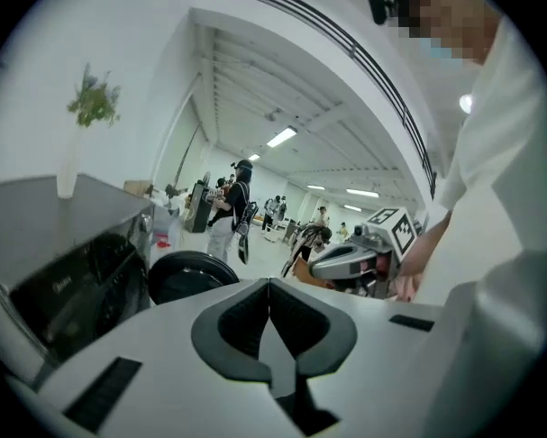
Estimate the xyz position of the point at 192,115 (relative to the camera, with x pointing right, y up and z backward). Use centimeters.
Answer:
(-179.3, 230.0, -228.7)

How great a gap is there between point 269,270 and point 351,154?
2.93 meters

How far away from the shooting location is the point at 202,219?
2860 millimetres

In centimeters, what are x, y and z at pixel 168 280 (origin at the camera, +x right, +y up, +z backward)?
(-47.3, -28.5, -49.2)

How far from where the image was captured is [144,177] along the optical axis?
4.177 feet

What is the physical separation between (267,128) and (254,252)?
2921 mm

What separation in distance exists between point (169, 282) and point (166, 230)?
3.954 feet

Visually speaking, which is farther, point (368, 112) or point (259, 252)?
point (259, 252)

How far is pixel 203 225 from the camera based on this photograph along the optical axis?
9.671 ft

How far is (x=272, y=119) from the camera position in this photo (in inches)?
71.62

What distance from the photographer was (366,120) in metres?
1.25

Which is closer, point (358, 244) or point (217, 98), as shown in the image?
point (358, 244)

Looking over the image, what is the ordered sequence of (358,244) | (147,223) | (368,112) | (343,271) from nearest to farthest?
(343,271) < (358,244) < (147,223) < (368,112)

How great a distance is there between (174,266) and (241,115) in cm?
330.8

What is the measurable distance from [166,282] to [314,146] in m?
3.38

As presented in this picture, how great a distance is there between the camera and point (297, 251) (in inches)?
85.54

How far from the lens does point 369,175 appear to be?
2.78 m

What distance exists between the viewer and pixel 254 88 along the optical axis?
1643 millimetres

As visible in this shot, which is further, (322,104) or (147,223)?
(322,104)

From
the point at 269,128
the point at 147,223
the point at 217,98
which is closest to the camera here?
the point at 147,223

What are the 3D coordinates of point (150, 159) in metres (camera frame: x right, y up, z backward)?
(-1.556, 0.740, -1.261)

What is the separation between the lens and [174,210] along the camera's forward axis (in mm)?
1407

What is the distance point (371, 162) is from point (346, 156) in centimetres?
56.4
